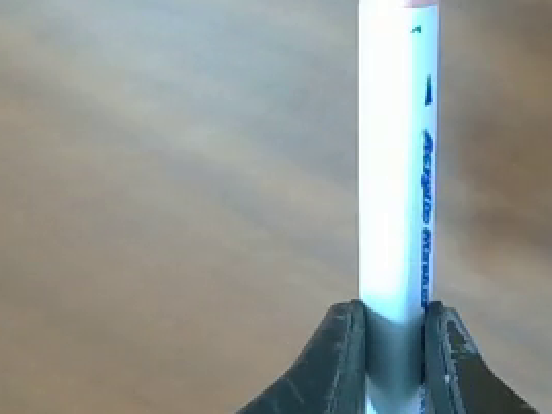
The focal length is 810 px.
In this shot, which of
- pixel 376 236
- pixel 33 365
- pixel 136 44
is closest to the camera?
pixel 376 236

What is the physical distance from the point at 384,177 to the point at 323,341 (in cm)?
2.9

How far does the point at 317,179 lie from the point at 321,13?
44 mm

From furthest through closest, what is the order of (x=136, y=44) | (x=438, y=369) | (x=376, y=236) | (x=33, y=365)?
(x=33, y=365) → (x=136, y=44) → (x=376, y=236) → (x=438, y=369)

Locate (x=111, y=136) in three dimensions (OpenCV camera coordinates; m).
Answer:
(-0.046, -0.020, 0.244)

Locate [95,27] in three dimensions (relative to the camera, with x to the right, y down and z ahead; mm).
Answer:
(-49, -50, 237)

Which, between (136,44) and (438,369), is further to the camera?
(136,44)

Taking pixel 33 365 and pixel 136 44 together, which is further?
pixel 33 365

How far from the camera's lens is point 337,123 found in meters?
0.22

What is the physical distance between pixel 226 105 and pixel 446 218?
6.8 centimetres

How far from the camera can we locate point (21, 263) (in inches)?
10.56

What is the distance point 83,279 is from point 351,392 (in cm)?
17.1

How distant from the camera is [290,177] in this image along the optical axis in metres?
0.23

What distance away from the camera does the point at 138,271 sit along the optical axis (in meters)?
0.25

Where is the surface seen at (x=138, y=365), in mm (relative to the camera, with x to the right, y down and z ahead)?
(-42, 50, 262)

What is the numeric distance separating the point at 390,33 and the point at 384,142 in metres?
0.02

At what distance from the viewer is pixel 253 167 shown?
0.752ft

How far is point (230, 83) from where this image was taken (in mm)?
225

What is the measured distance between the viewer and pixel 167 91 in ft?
0.77

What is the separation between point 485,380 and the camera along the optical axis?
0.10m

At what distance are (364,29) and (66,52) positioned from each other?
138mm

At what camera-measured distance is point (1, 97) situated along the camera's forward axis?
254 mm
